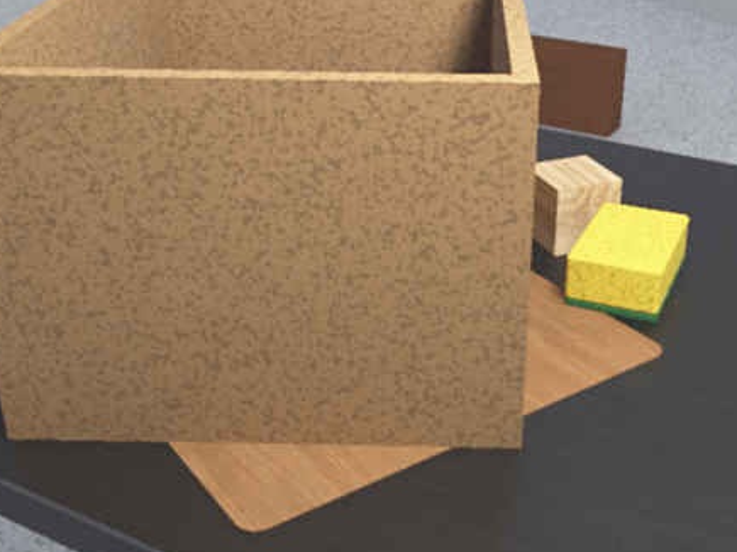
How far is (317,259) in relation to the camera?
0.567 m

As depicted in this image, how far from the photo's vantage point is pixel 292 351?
59.4 centimetres

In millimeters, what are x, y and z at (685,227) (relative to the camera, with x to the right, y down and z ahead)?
(241, -37, 789)

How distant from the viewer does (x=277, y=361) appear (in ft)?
1.963

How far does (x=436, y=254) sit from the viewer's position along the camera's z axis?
1.835ft

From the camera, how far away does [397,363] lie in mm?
592

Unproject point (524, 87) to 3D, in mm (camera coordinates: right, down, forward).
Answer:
(76, -93, 513)

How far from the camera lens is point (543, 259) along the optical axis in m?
0.829

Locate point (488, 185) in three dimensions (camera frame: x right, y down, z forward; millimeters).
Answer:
(62, -47, 538)

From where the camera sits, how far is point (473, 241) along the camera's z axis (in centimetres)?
55.4

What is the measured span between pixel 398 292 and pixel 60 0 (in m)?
0.296

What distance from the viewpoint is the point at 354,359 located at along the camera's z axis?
0.594 m

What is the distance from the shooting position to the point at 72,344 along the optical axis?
1.981 feet

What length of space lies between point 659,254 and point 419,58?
0.290m

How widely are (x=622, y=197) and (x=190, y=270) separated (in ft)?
1.606

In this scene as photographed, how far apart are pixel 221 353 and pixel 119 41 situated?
0.297 meters
